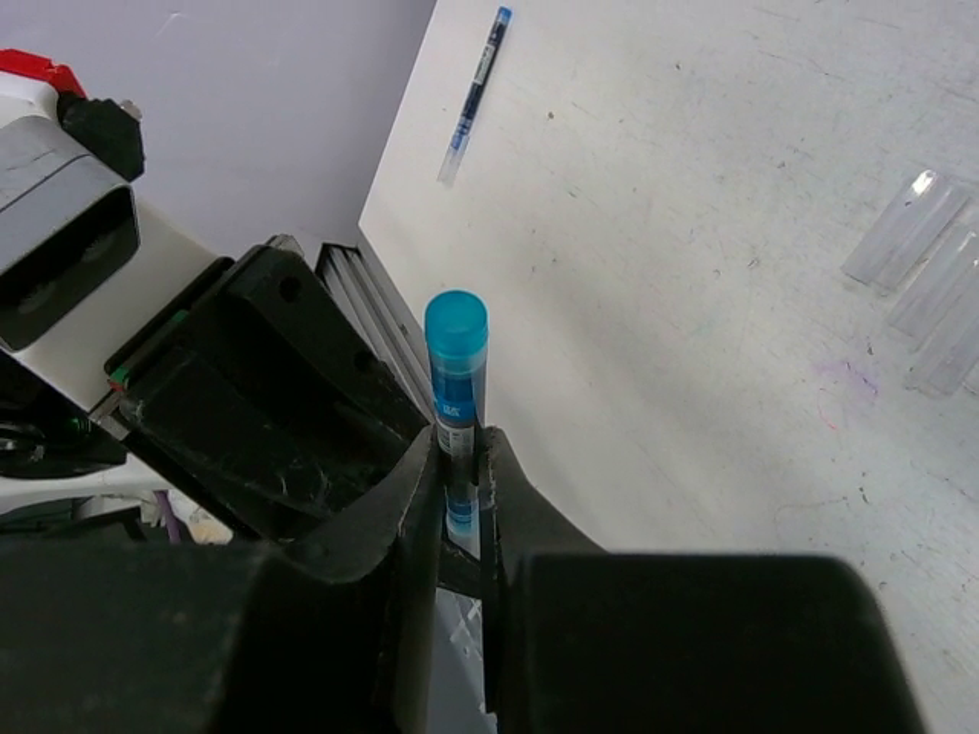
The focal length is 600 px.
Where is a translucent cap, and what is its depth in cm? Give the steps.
Position in the image: (456, 329)
Endpoints: (456, 291), (456, 358)
Size in the image = 358 - 291 = 67 px
True size ≈ 1.1 cm
Depth = focal length × true size / size in the image = 600 × 1.1 / 67 = 9.9 cm
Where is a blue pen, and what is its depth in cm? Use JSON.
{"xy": [461, 138], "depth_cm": 50.4}
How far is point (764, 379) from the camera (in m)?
0.270
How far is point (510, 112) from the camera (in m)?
0.451
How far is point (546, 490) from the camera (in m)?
0.381
